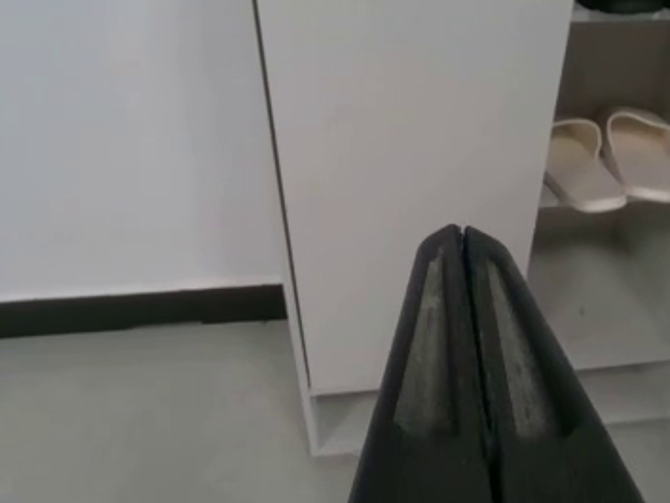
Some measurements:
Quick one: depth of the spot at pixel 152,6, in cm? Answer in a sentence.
Looking through the camera, the spot at pixel 152,6 is about 74.2 cm away.
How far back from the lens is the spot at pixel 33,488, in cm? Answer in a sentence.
The z-distance from the camera to the spot at pixel 33,488 is 81.4 cm.
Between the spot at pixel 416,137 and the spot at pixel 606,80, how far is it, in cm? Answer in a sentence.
The spot at pixel 416,137 lies at a distance from the spot at pixel 606,80 of about 38.4 cm.
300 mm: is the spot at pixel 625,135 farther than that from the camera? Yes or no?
yes
